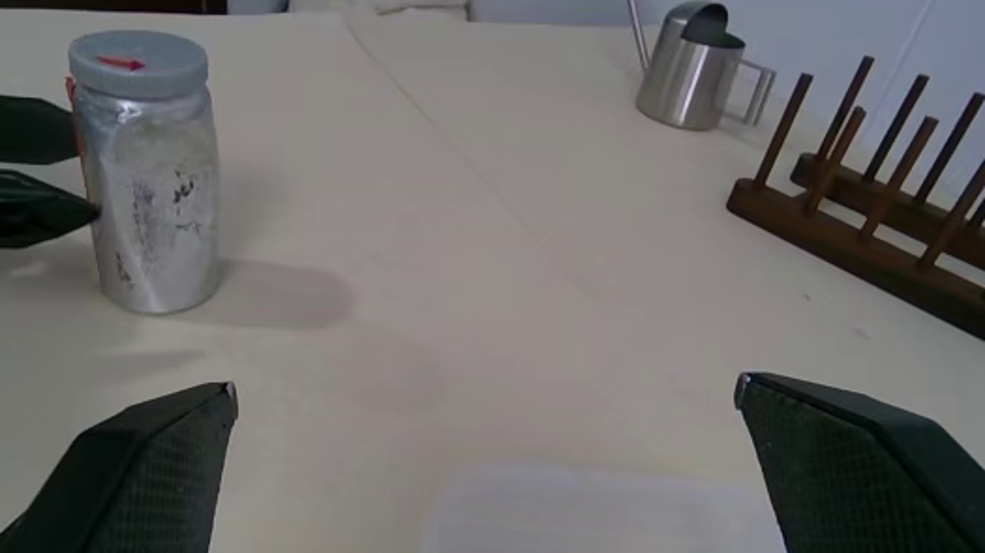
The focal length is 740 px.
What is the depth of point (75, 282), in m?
0.336
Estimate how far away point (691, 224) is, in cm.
47.3
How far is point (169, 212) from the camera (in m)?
0.302
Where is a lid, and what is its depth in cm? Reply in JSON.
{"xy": [122, 64], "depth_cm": 27.0}
